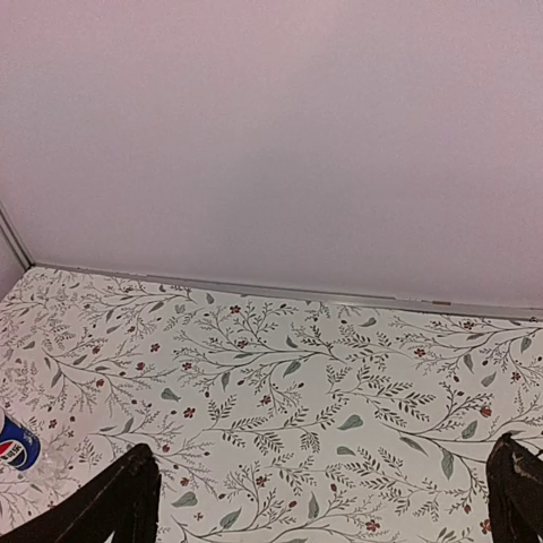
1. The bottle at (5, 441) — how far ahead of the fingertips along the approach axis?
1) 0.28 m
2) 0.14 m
2
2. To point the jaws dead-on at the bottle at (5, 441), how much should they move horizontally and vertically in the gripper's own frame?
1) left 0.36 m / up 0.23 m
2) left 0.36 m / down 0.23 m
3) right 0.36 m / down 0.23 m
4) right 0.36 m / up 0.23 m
2
